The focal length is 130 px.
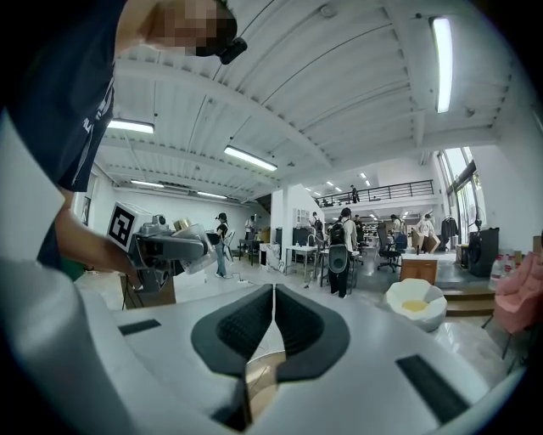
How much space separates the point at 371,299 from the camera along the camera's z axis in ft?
5.652

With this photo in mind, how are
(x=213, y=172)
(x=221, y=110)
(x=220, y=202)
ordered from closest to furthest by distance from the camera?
(x=221, y=110) → (x=213, y=172) → (x=220, y=202)

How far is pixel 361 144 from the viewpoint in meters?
2.099

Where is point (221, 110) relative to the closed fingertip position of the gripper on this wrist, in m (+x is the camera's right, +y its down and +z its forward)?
(-0.790, -1.691, 1.394)

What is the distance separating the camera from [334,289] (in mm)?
2145

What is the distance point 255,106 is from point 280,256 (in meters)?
3.728

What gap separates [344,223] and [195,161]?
11.518 ft

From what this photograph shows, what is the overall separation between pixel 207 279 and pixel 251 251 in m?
2.057

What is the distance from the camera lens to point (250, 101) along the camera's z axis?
1.363 meters

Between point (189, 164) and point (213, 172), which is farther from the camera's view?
point (213, 172)

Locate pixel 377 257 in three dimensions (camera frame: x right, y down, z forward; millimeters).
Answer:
(3677, 1360, 3736)

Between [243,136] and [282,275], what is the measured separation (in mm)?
3431

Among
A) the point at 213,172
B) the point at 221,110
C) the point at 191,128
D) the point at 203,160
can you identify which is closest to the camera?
the point at 221,110

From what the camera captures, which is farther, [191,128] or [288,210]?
[288,210]

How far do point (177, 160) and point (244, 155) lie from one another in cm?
207.9

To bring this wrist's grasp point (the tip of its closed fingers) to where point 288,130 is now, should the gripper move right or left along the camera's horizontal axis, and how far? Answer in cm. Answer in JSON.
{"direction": "right", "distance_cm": 25.0}

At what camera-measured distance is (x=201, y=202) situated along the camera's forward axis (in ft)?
16.238

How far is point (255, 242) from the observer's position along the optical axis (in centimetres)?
459.4

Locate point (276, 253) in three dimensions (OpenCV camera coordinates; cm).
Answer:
(6.9, 107.5, 387.0)

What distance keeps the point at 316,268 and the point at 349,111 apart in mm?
3288

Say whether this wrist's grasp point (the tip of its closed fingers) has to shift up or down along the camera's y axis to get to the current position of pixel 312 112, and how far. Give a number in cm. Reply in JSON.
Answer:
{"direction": "up", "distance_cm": 165.6}

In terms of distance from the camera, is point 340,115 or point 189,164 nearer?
point 340,115

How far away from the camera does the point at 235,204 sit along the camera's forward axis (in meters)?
5.452

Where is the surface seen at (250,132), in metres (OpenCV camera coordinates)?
(-0.425, -1.570, 2.064)

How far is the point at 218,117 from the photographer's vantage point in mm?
1643

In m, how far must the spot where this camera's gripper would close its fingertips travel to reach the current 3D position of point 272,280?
3.191

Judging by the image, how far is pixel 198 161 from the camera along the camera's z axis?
269.8 cm
